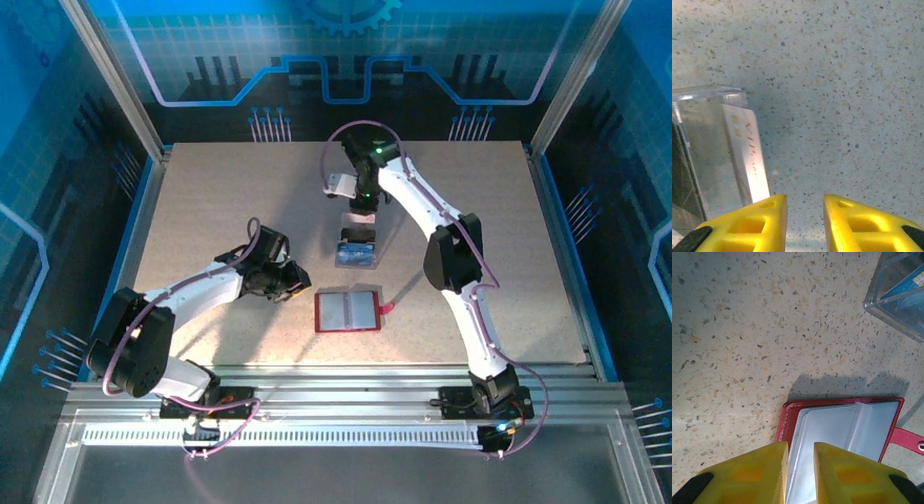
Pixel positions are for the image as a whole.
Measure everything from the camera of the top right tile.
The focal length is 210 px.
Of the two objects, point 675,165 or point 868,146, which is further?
point 868,146

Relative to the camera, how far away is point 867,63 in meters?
0.17

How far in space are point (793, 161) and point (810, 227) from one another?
75 millimetres

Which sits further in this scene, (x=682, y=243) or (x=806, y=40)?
(x=806, y=40)

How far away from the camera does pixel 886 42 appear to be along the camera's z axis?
17.2cm

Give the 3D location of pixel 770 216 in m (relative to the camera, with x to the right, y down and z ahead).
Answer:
(-0.009, 0.031, 0.069)

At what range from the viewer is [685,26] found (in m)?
0.14

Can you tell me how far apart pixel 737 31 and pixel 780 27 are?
0.03 meters

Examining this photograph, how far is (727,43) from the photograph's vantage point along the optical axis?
150 millimetres

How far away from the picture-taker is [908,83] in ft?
0.61

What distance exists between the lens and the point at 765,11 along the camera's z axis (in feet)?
0.49

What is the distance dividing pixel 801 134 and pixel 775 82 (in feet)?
0.16

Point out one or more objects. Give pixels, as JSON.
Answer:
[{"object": "credit cards", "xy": [746, 152]}]

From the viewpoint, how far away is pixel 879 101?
185 millimetres

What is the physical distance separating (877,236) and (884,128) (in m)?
0.15

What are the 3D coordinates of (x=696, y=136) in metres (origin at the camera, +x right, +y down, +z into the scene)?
(-0.078, 0.008, 0.159)

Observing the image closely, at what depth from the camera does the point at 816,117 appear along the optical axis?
17.6cm

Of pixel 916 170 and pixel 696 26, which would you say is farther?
pixel 916 170
